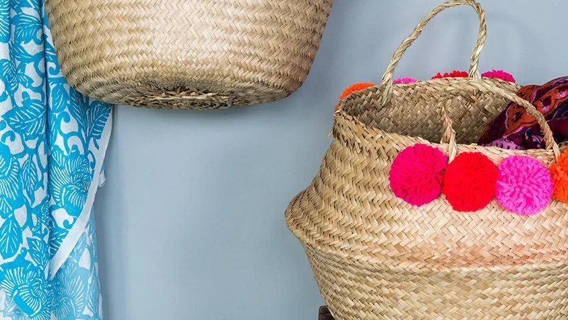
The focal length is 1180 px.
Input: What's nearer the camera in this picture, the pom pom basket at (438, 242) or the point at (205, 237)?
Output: the pom pom basket at (438, 242)
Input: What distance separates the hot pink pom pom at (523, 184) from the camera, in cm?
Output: approximately 139.5 centimetres
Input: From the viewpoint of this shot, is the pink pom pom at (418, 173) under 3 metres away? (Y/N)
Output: Y
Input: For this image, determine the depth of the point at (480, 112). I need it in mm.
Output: approximately 1731 millimetres
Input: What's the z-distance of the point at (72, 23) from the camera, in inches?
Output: approximately 62.1 inches
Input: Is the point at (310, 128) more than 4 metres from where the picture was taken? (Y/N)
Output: N
